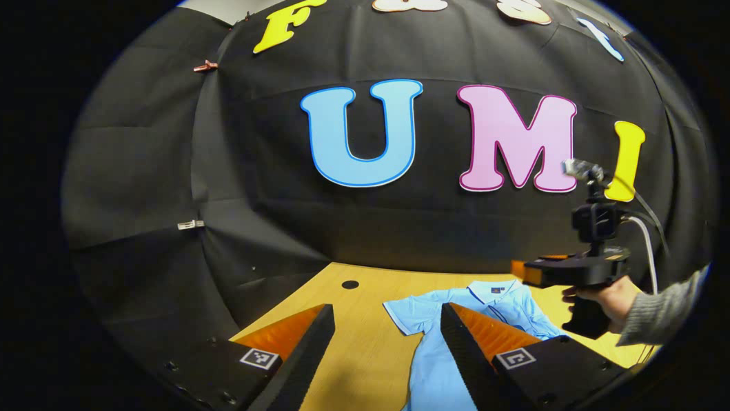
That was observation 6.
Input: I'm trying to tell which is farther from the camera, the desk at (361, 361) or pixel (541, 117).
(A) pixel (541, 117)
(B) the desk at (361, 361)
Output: A
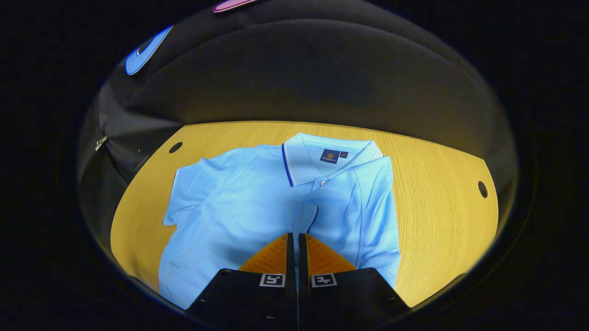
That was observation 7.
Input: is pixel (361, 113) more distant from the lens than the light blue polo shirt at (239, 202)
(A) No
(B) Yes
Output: B
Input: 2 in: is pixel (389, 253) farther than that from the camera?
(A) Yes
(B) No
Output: A
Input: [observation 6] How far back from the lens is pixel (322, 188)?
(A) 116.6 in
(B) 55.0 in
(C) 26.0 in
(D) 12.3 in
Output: C
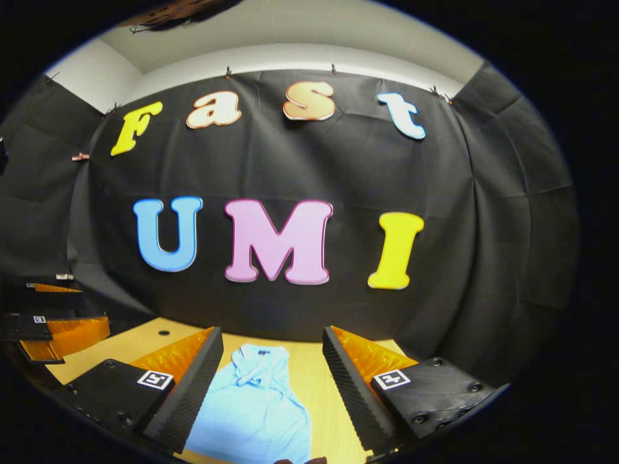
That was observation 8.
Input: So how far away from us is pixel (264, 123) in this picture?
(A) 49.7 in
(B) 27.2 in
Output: B
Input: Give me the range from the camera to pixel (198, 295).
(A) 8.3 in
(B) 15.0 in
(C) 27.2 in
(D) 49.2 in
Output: C
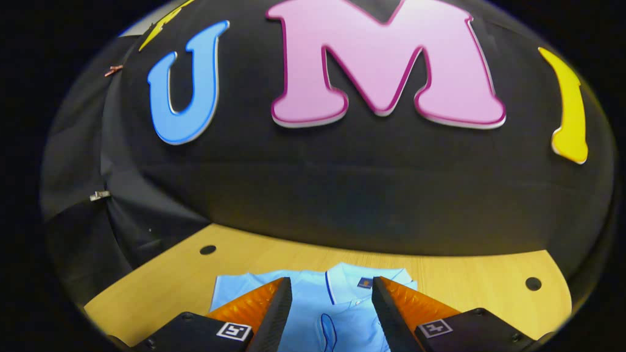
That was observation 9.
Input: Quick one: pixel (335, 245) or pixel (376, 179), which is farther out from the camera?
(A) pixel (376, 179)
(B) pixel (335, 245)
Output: B
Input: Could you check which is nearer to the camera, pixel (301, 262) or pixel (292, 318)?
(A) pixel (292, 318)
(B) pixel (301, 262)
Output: A
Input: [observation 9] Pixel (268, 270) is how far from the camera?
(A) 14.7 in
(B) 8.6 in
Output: A
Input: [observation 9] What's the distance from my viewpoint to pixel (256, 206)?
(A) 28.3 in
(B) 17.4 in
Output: B
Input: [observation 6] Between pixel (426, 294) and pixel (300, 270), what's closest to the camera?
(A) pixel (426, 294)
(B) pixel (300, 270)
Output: A
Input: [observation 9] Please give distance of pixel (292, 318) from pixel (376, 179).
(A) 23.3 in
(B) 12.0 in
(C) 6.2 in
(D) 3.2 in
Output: B
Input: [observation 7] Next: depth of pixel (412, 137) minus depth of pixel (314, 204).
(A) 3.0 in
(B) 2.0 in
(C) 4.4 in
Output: A
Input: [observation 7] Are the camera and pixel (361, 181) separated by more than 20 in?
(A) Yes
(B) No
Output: B
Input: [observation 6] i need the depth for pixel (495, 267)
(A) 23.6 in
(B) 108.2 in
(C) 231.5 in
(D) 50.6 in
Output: A
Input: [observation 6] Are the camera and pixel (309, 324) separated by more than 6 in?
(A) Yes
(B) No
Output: B
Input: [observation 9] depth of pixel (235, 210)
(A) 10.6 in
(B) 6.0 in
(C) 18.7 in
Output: C
